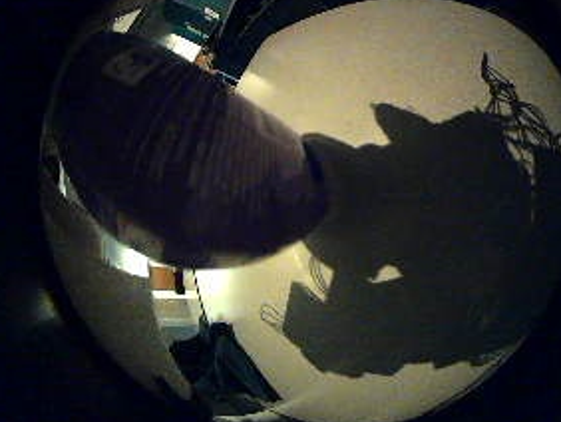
What distance is the spot at pixel (293,255) from the camera at? Roughly is fine. Reply in plain English.
About 0.12 m from the camera.
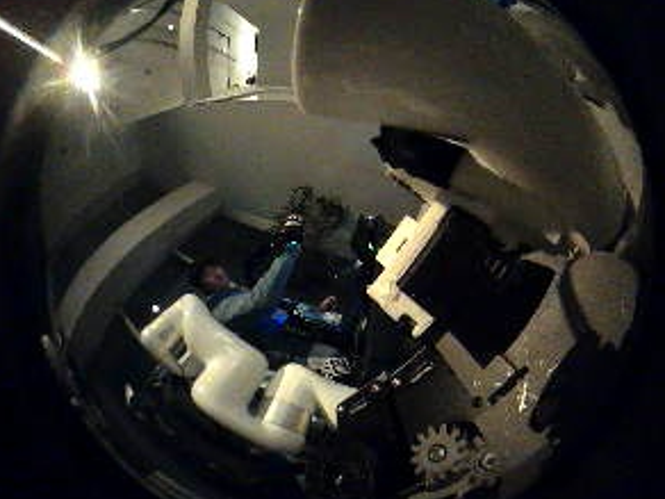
What distance is the spot at pixel (256,124) from the camera at? Roughly is fine. Reply in plain English.
About 1.67 m from the camera.
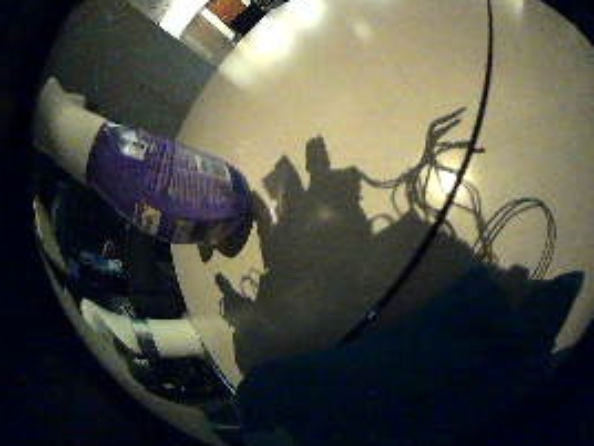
What distance is the spot at pixel (211,205) from the camera at? Roughly is fine. Reply in plain English.
About 0.13 m from the camera.
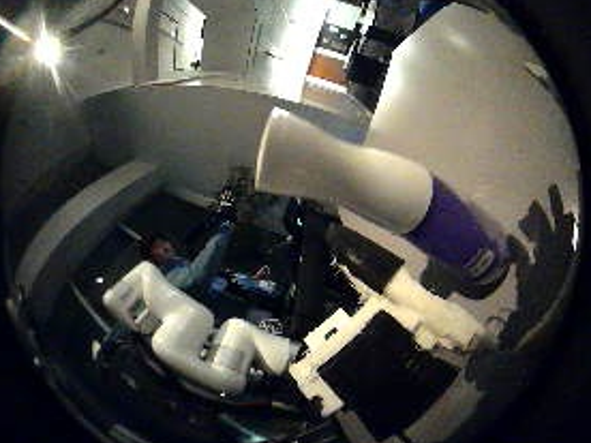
What distance is the spot at pixel (225,118) from the camera at? Roughly is fine. Reply in plain English.
About 1.65 m from the camera.
